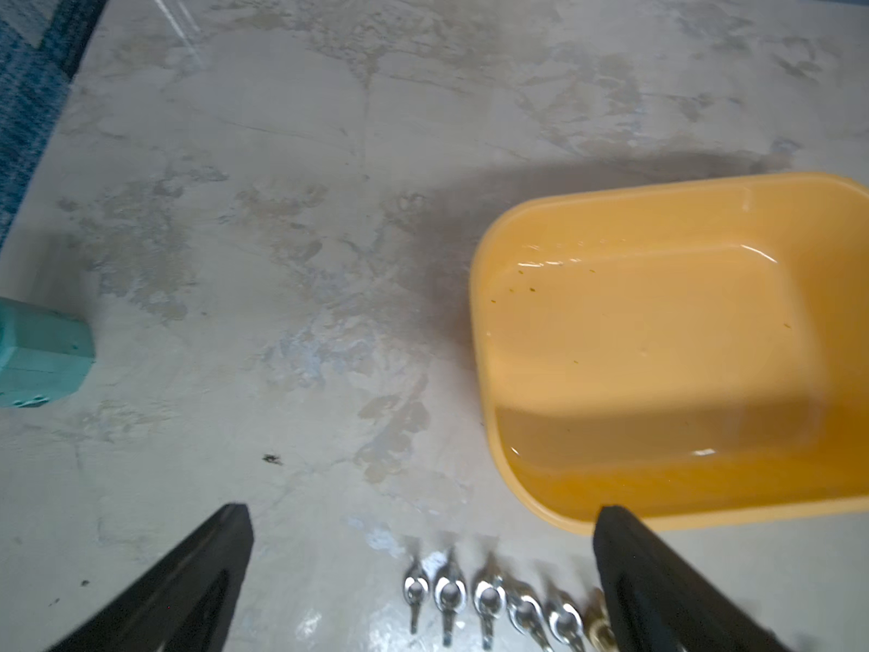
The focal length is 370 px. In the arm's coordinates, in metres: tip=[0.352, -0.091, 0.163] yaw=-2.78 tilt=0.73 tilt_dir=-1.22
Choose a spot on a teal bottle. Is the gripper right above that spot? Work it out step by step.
Teal bottle: at (7, 344)
Spot straight below the gripper: (428, 462)
Gap right in the picture ~ -0.239 m
Gap up in the picture ~ 0.066 m
Picture right, in the arm's axes = (cos(yaw), sin(yaw)) = (cos(-2.78), sin(-2.78)) = (-0.935, -0.354)
Picture up, in the arm's axes = (-sin(yaw), cos(yaw)) = (0.354, -0.935)
Move = gap right * picture right + gap up * picture up = -0.239 * (-0.935, -0.354) + 0.066 * (0.354, -0.935) = (0.247, 0.023) m
Goal = tip + move = (0.352, -0.091) + (0.247, 0.023) = (0.599, -0.068) m
Distance to move = sqrt(0.247**2 + 0.023**2) = 0.248 m
Lined up (within 0.02 m)? 0.248 >= 0.02, so no
